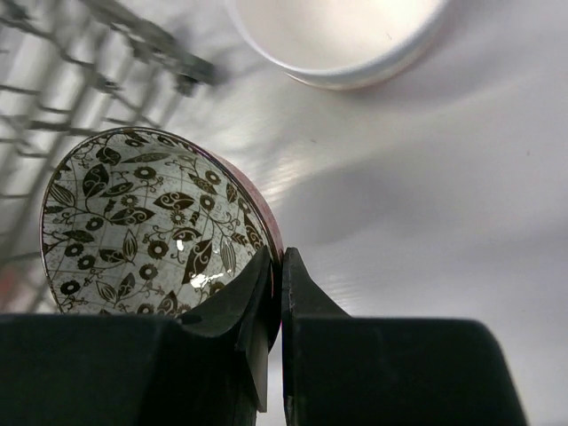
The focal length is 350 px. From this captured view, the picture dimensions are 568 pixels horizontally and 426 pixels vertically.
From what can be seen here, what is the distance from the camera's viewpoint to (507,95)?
22.2 cm

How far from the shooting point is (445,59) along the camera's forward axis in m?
0.231

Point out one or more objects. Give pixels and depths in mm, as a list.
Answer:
- white bowl (346, 35): 232 mm
- tilted patterned bowl (151, 222): 186 mm

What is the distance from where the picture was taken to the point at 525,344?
0.228m

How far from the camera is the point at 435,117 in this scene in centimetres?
23.5

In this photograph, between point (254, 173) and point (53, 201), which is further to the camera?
point (254, 173)

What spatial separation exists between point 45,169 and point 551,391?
0.445 m

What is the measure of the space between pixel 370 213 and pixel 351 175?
0.031 m

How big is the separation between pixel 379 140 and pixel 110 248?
0.603 ft

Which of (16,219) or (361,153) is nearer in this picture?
(361,153)

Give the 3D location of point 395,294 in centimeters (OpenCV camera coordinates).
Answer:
(7.5, 6.0, 25.1)

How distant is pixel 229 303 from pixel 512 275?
0.708ft

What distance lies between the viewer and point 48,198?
0.520ft

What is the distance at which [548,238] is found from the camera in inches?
8.65

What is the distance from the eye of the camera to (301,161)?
10.46 inches

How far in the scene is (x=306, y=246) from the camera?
0.269 metres

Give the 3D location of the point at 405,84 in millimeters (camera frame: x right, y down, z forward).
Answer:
(78, -87, 240)

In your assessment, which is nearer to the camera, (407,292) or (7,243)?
(407,292)
